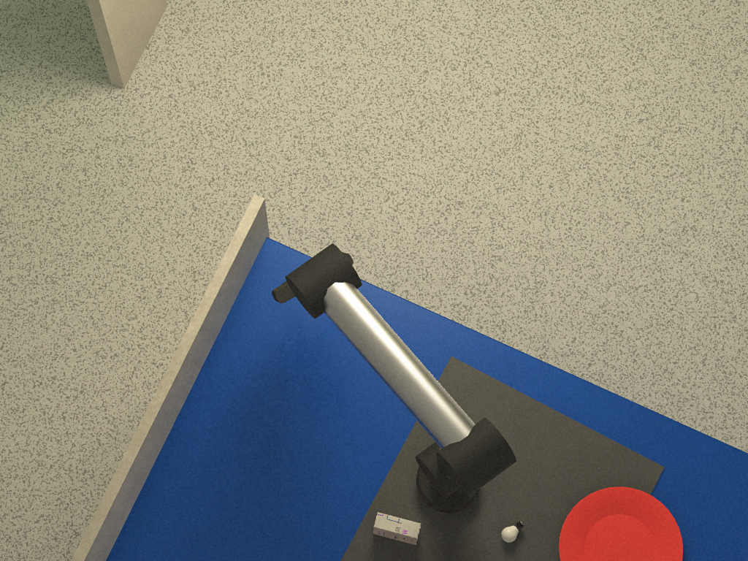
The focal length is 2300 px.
Going by depth from the camera, is the bulb at column 511, row 532 the nearer one relative to pixel column 378, row 280?

Yes.

Estimate depth: pixel column 611, row 449. In metres, please. Number only.

4.16

depth of pixel column 226, row 152 relative to the box at column 397, row 528, how much more
In metres, please. Number only.

0.94

which one closer to camera, pixel column 660, row 532 or pixel column 50, row 217?

pixel column 660, row 532

